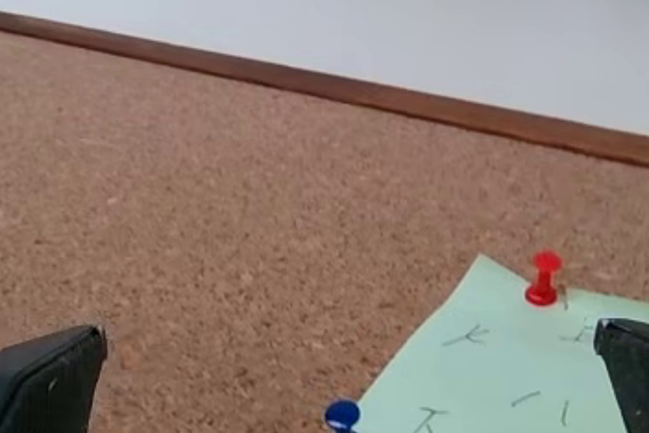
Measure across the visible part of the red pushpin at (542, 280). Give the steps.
Physical size ~ 1.5 cm
Edge pixels: (540, 306), (546, 249)
Size in pixels = sqrt((546 - 540)**2 + (306 - 249)**2) = 57 px
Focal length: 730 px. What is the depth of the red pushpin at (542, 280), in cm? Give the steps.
Distance from the camera = focal length * physical size / size in pixels = 730 * 1.5 / 57 = 19.2 cm
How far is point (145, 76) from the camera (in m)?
0.315
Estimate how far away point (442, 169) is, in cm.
23.7
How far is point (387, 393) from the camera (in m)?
0.161
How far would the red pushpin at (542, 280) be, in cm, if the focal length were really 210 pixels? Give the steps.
Distance from the camera = focal length * physical size / size in pixels = 210 * 1.5 / 57 = 5.5 cm
